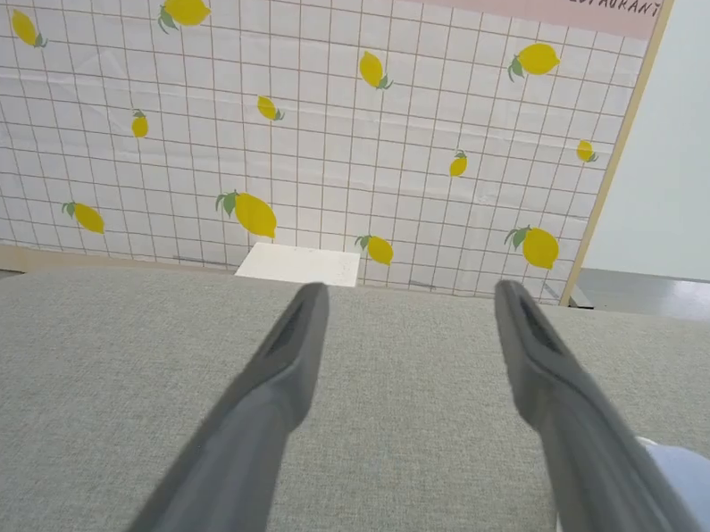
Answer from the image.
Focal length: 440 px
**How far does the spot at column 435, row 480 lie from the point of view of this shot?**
about 227 mm

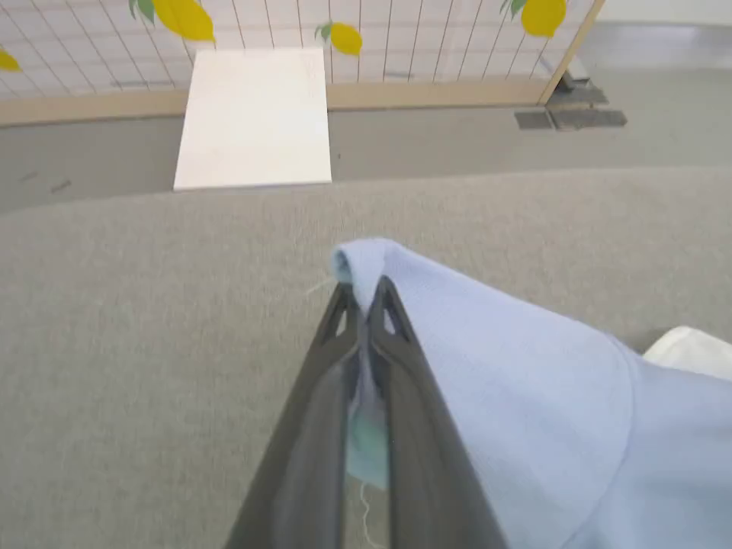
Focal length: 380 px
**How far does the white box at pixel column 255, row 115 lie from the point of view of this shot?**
about 565 mm

